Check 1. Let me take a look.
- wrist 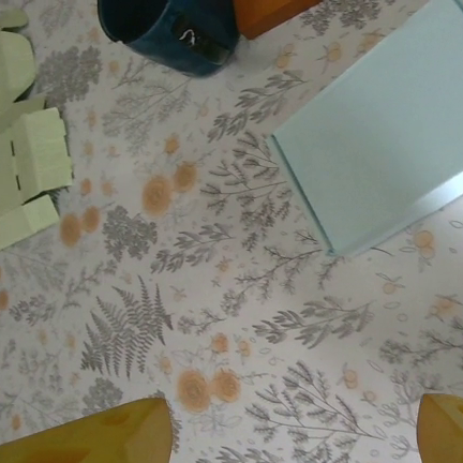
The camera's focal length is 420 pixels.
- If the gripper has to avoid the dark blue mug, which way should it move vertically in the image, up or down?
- down
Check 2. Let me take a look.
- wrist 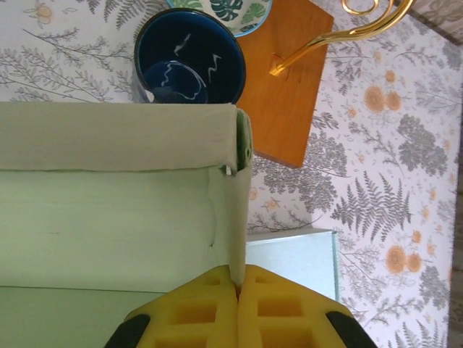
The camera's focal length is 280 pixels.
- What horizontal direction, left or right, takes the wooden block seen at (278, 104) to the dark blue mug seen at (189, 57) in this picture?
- left
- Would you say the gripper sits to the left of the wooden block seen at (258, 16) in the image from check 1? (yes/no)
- no
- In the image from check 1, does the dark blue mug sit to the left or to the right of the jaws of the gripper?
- left
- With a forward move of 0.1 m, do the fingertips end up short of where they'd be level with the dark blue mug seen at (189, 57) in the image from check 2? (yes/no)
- yes
